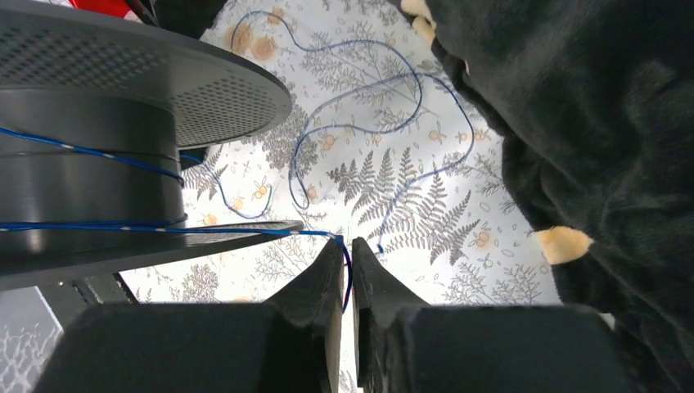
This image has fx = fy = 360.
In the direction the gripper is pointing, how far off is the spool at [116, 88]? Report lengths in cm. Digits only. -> 3.5
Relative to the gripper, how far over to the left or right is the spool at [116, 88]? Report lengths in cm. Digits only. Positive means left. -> 8.7
